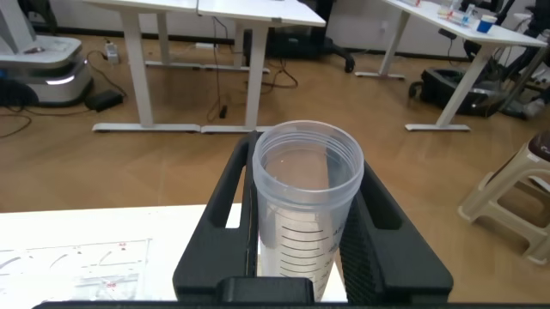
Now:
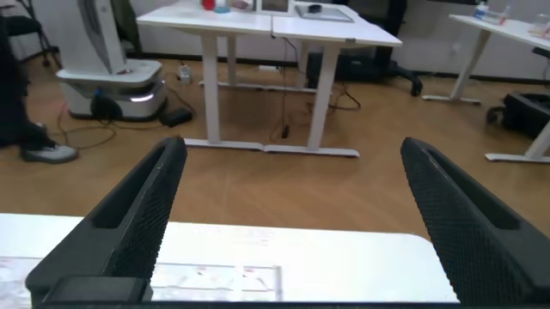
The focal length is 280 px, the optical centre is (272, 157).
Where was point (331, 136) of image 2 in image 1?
[268, 114]
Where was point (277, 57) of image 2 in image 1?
[214, 33]
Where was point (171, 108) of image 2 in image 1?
[98, 91]
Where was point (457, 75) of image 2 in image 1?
[385, 52]
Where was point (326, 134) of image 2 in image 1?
[262, 112]
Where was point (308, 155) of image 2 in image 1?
[245, 134]
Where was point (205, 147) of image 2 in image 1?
[138, 131]
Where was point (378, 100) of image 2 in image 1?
[314, 78]
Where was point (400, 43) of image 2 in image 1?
[324, 23]
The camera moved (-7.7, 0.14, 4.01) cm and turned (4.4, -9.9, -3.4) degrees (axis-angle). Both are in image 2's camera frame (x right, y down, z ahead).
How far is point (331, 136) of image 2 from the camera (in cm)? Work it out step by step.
Same point in image 1: (268, 114)
Lens distortion: small
With the camera's turn undone = (268, 114) rotated by (-4.4, 9.9, 3.4) degrees = (319, 137)
Disparity in x = 319 - 331 = -12 px
Pixels from centre = 319 - 272 = 47 px
Depth = (focal length · move right - pixels from centre · move ahead) / disparity = (280 · (-7.7) - 47 · 4.01) / (-12) = (-2156 - 188.47) / (-12) = -2344.47 / (-12) = 195.4 cm
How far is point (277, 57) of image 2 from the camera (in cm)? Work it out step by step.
Same point in image 1: (214, 33)
Lens distortion: small
With the camera's turn undone = (214, 33) rotated by (-4.4, 9.9, 3.4) degrees = (271, 58)
Disparity in x = 271 - 277 = -6 px, too small to triangulate
Depth ≈ 312.3 cm
